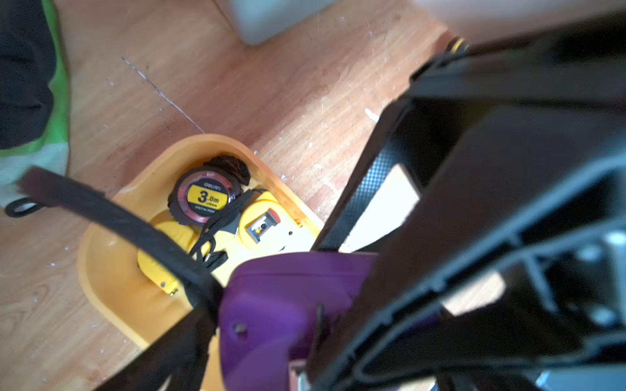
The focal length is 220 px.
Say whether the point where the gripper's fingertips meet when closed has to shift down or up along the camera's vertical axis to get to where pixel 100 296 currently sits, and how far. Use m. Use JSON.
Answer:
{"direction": "down", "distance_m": 0.030}

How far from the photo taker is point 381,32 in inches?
11.63

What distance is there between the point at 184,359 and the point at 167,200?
177mm

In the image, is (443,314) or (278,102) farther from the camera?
(278,102)

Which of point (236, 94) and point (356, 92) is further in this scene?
point (356, 92)

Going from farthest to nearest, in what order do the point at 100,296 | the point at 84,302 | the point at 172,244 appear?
the point at 84,302 > the point at 100,296 > the point at 172,244

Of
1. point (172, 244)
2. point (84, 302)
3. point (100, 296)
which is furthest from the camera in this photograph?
point (84, 302)

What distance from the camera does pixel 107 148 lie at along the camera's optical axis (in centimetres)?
23.2

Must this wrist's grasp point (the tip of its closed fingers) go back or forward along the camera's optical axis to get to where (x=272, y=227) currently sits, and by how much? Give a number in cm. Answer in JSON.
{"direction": "forward", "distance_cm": 14.0}

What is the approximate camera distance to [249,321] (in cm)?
7.5

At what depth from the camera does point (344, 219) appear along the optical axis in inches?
3.66

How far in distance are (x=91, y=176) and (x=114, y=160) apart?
2.6cm

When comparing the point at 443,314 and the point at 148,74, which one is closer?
the point at 443,314

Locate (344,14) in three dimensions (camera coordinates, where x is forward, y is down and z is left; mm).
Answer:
(287, -217, -40)

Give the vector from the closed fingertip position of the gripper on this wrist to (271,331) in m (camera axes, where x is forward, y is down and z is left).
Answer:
(-0.021, -0.006, 0.015)

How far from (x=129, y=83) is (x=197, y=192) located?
0.477ft

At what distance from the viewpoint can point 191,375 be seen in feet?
0.27

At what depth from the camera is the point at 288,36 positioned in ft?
0.89

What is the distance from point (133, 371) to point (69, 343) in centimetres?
26.8

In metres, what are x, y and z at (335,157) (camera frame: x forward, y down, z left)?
(0.276, -0.040, -0.027)

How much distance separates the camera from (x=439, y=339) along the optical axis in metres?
0.07

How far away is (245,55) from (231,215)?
0.593 feet

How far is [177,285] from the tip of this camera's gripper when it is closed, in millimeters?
200

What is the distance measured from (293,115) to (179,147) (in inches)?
5.25

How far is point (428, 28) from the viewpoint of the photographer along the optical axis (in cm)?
30.9

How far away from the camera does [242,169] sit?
9.41 inches

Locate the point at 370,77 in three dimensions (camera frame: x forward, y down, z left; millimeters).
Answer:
(289, -140, -74)
